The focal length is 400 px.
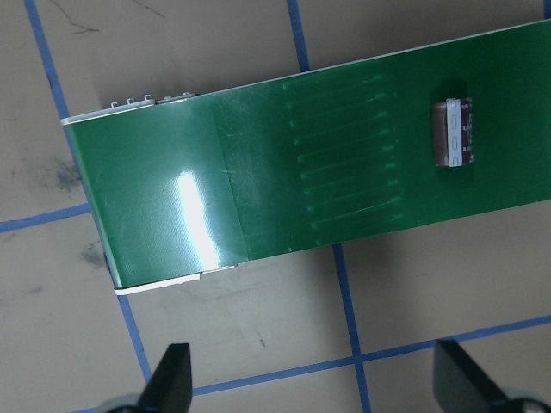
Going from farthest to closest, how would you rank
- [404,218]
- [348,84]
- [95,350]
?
1. [95,350]
2. [404,218]
3. [348,84]

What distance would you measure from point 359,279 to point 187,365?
0.326 m

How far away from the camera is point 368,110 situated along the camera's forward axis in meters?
0.338

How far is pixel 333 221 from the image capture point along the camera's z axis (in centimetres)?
35.4

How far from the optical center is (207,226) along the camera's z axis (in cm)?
35.4

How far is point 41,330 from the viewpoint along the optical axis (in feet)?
1.467

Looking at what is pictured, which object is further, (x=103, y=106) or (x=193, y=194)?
(x=103, y=106)

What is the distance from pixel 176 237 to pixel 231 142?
0.098m

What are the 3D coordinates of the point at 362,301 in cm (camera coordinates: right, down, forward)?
(9.4, 10.8, 44.8)

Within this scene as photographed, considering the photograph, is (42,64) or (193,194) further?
(42,64)

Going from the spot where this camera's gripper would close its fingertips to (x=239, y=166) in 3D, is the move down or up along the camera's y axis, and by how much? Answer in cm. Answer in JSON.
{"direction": "up", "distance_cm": 9.3}

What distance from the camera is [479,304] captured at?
0.452 metres

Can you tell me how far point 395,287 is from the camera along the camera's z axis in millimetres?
445

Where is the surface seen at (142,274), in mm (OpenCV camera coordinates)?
(-124, 62, 361)

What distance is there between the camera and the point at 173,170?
0.344 metres

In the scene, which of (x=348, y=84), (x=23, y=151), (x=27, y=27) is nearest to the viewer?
(x=348, y=84)

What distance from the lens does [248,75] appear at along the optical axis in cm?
39.3

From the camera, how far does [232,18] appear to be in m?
0.382

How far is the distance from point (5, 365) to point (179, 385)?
448 millimetres

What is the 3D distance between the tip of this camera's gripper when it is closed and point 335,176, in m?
0.209

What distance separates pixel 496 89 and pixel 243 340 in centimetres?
35.8

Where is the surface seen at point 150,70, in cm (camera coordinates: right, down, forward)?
(-12.7, -13.2, 39.0)

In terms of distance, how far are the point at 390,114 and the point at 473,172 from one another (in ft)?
0.299

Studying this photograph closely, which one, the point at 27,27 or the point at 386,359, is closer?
the point at 27,27

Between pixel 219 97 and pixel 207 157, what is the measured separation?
5.1 centimetres

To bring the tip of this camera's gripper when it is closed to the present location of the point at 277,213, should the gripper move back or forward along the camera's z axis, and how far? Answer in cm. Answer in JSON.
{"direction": "forward", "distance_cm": 19.2}

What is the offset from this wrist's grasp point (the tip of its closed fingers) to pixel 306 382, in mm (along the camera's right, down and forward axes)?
(21, 149, 308)
